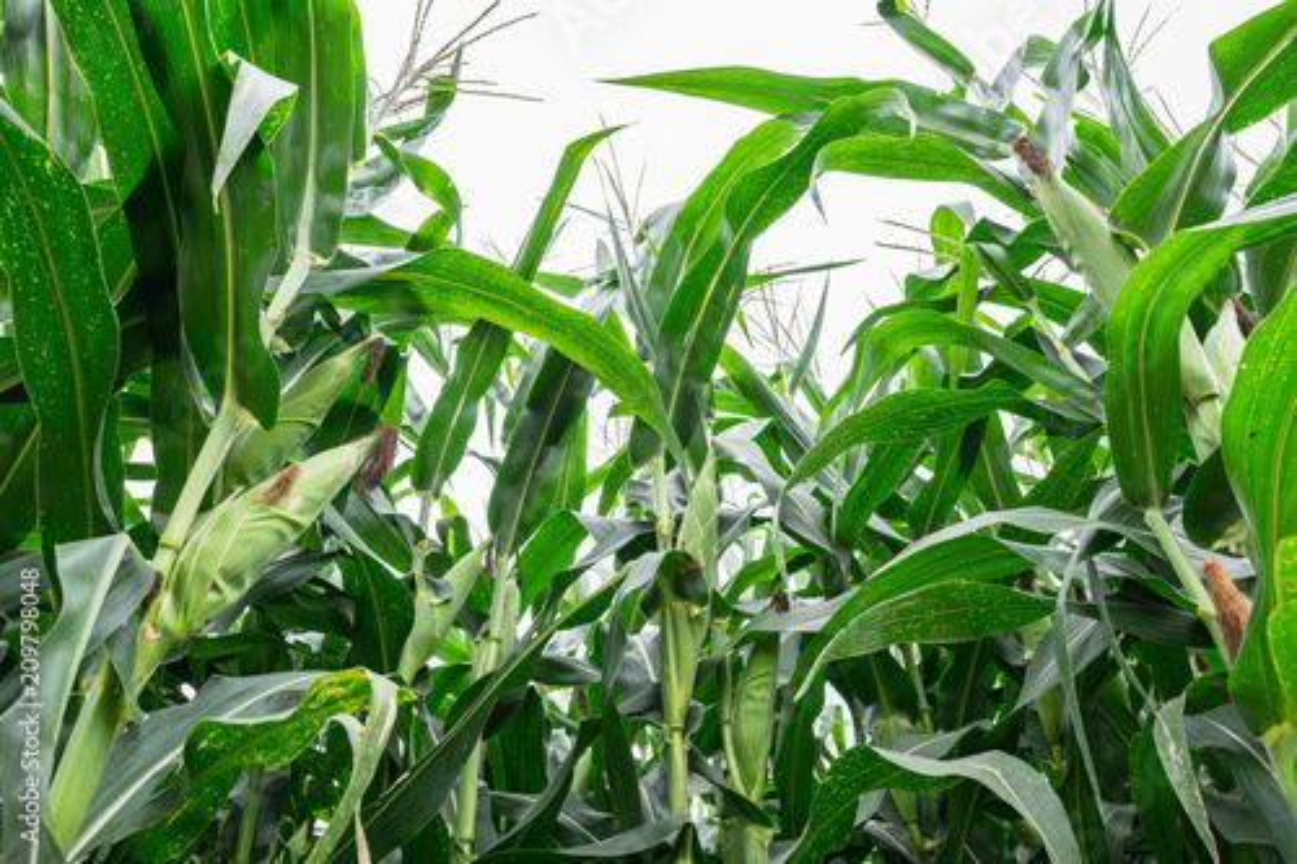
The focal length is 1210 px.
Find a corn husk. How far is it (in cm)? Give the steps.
Pixel: (260, 530)
Edge pixels: (156, 626), (390, 426)
Span in pixels = sqrt((390 - 156)^2 + (626 - 426)^2) = 308 px
Real span ≈ 25.8 cm
Distance = focal length * real span / span in pixels = 1210 * 25.8 / 308 = 101.4 cm
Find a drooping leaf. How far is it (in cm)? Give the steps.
Pixel: (730, 271)
Edge pixels: (631, 457), (844, 99)
Span in pixels = sqrt((844 - 631)^2 + (457 - 99)^2) = 417 px
Real span ≈ 44.6 cm
Distance = focal length * real span / span in pixels = 1210 * 44.6 / 417 = 129.4 cm
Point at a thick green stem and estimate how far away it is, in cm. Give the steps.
Pixel: (483, 668)
Edge pixels: (460, 860), (507, 572)
Span in pixels = sqrt((507 - 460)^2 + (860 - 572)^2) = 292 px
Real span ≈ 33.5 cm
Distance = focal length * real span / span in pixels = 1210 * 33.5 / 292 = 138.8 cm
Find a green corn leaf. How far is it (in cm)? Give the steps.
Pixel: (828, 92)
Edge pixels: (610, 81), (1020, 128)
Span in pixels = sqrt((1020 - 610)^2 + (128 - 81)^2) = 413 px
Real span ≈ 46.8 cm
Distance = focal length * real span / span in pixels = 1210 * 46.8 / 413 = 137.1 cm
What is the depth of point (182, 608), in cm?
99.0
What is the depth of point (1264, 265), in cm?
123.6
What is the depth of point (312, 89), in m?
1.156
